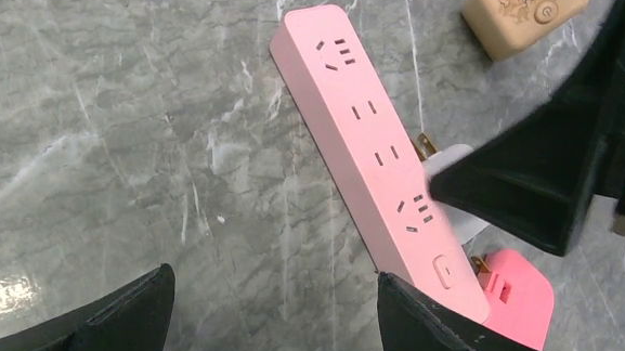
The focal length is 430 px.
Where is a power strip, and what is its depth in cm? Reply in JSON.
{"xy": [329, 75], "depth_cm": 22.7}
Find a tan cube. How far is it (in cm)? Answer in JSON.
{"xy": [517, 4], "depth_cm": 28.4}
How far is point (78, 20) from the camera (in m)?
0.20
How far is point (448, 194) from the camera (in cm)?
22.7
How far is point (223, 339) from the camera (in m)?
0.20
